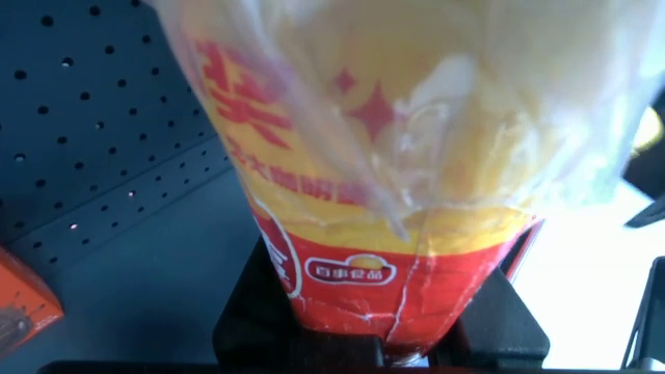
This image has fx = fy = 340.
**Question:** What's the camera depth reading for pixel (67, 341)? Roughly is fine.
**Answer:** Approximately 28 cm

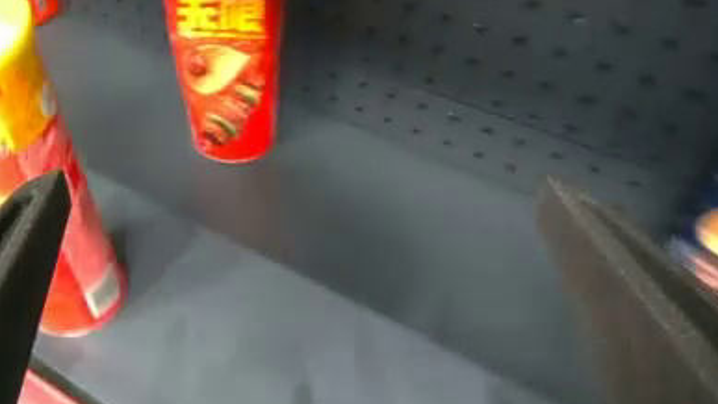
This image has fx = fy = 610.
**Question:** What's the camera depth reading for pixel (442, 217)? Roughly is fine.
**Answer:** Approximately 46 cm

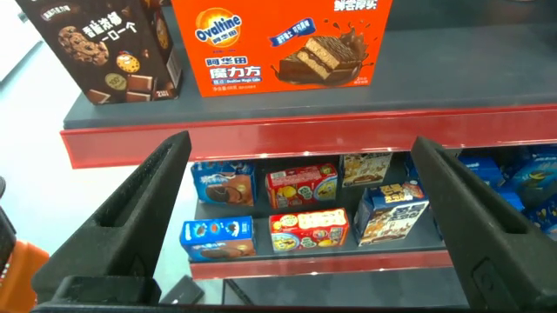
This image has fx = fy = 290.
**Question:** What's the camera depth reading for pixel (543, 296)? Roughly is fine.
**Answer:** Approximately 6 cm

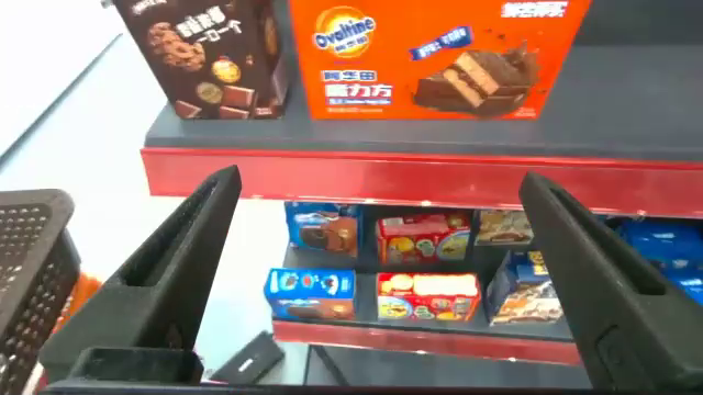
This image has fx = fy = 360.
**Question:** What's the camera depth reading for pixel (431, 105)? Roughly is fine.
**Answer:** Approximately 25 cm

